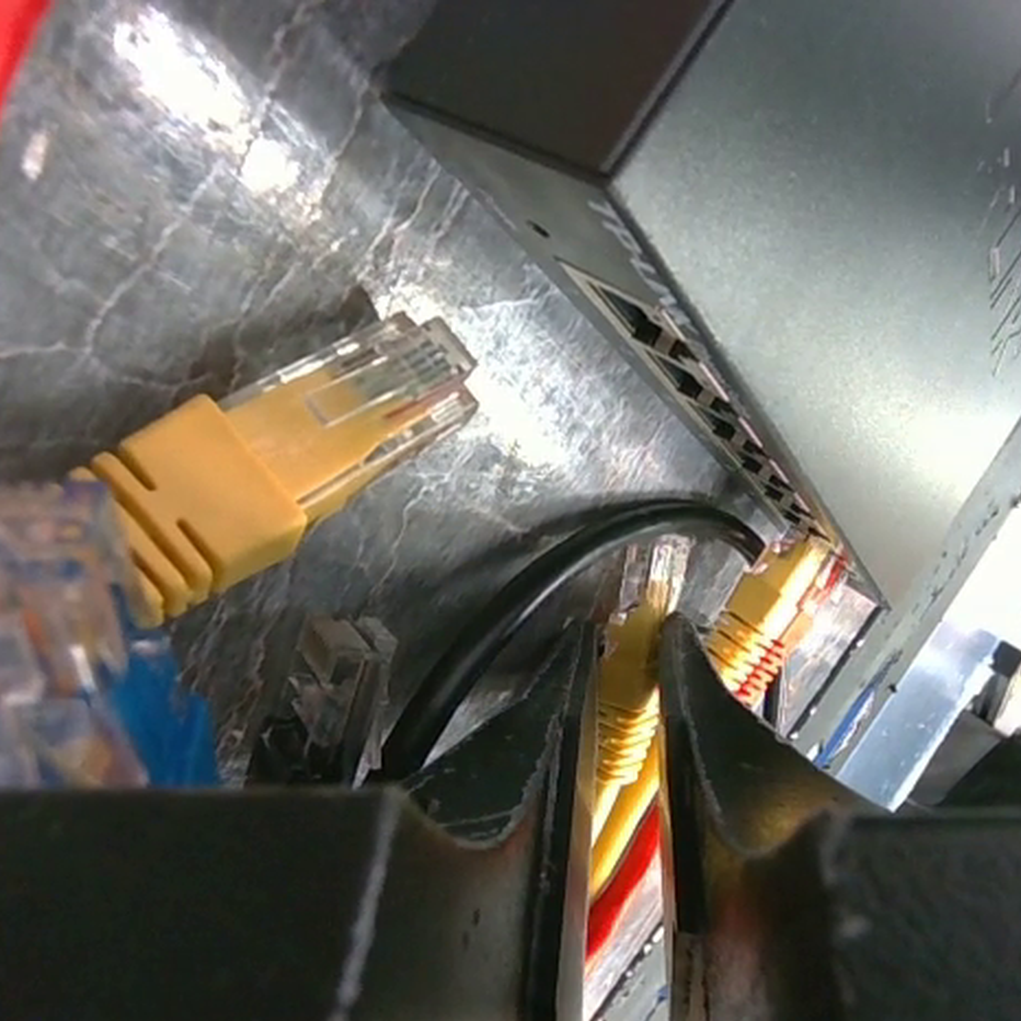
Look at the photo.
### How long is the yellow plug at (218, 487) at its longest point? Use inches.
1.4 inches

### How wide is the yellow plug at (218, 487) where the fingers would close on it? Use inches.
0.5 inches

